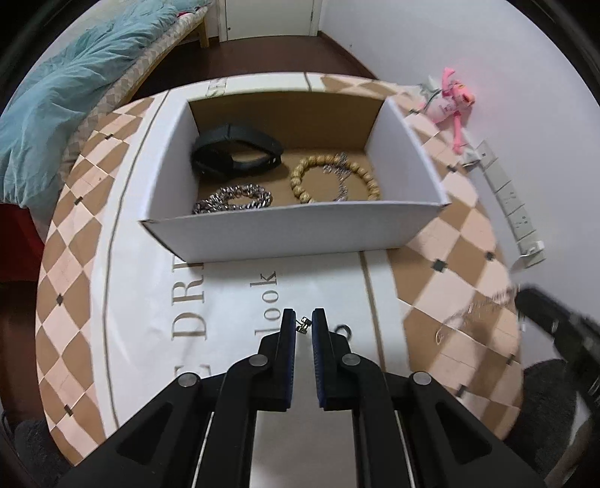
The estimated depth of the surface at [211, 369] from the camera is 14 centimeters.
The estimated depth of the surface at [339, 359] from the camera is 8 centimeters.
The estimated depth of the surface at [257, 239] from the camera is 14 centimeters.
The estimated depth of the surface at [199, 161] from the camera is 17 centimeters.
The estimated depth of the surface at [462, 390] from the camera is 14 centimeters.
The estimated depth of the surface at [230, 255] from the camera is 16 centimeters.
